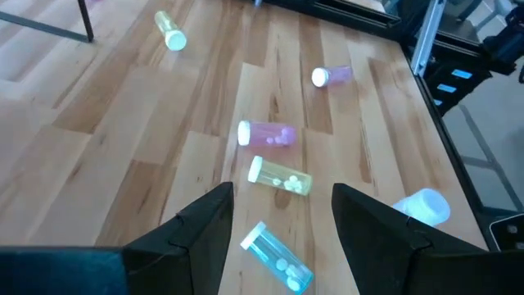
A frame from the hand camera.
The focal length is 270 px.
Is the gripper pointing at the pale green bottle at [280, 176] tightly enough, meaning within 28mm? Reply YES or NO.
NO.

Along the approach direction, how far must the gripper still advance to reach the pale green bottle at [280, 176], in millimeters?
146mm.

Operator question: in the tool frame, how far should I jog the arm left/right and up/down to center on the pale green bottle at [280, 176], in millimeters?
Right by 6mm and down by 61mm.

